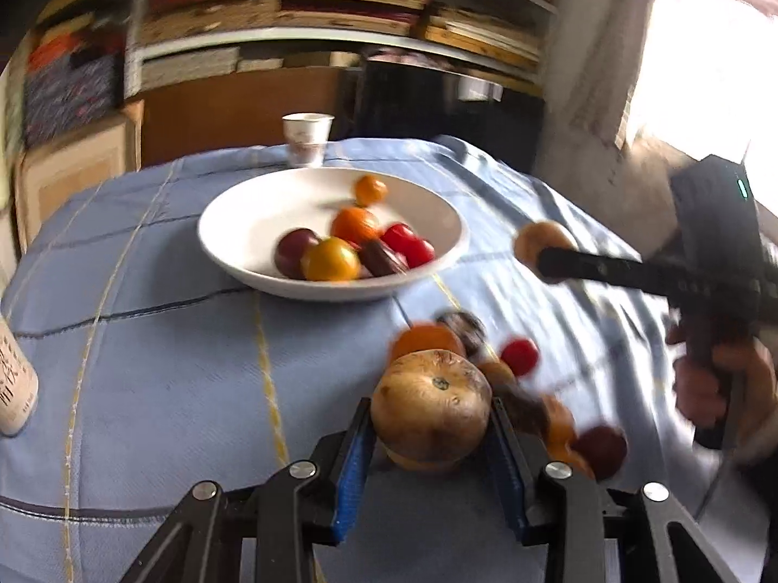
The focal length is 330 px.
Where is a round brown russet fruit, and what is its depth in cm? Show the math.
Position in the image: (431, 396)
Edge pixels: (370, 409), (490, 409)
Apparent span = 490 - 370 = 120 px
True span ≈ 3.9 cm
Depth = focal length · true span / apparent span = 330 · 3.9 / 120 = 10.7 cm
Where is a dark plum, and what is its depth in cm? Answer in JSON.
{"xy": [599, 447], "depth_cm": 16.2}
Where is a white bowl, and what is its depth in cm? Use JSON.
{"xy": [228, 206], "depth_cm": 27.9}
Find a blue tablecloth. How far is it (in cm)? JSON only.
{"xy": [162, 375], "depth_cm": 16.7}
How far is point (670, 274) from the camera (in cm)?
13.6
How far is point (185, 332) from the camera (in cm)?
19.6
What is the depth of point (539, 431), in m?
0.153
